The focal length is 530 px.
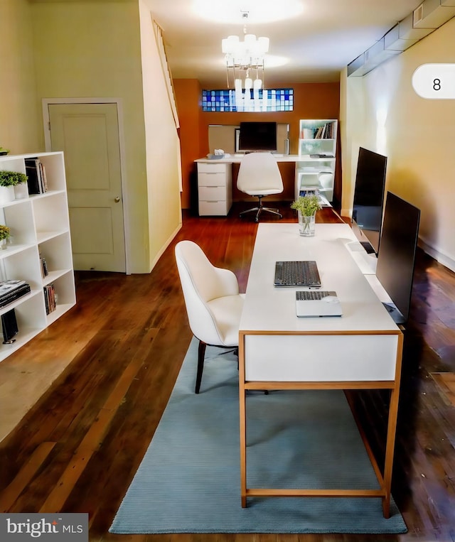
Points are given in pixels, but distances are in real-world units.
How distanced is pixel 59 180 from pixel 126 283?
50.2 inches

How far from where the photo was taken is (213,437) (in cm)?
253

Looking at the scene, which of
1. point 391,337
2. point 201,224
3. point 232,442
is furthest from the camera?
point 201,224

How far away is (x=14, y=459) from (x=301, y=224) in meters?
2.29

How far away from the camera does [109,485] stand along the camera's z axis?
219cm

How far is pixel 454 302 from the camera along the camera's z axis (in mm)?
4391

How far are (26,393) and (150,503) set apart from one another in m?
1.27

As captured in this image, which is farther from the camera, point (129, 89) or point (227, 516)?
point (129, 89)

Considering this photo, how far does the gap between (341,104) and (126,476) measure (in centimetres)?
798

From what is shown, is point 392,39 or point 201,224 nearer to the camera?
point 392,39

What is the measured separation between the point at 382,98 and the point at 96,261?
4.75 metres

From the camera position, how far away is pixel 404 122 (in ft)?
22.0

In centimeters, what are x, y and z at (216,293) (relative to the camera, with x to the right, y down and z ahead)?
(-7, 14, 318)

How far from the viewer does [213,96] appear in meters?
10.4

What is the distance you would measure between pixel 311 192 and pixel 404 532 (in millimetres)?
8005

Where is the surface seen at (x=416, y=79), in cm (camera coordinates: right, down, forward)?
(219, -221, 609)

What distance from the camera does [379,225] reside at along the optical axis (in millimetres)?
3176

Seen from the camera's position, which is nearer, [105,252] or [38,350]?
[38,350]

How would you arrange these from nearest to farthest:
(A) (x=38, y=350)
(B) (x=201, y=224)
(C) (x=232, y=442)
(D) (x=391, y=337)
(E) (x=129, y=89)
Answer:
(D) (x=391, y=337) → (C) (x=232, y=442) → (A) (x=38, y=350) → (E) (x=129, y=89) → (B) (x=201, y=224)

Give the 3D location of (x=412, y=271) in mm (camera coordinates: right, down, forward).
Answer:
(828, 0, 2352)

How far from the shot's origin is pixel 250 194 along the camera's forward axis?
27.1ft

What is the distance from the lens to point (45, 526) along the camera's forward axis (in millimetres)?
1964

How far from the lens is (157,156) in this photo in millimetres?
5852
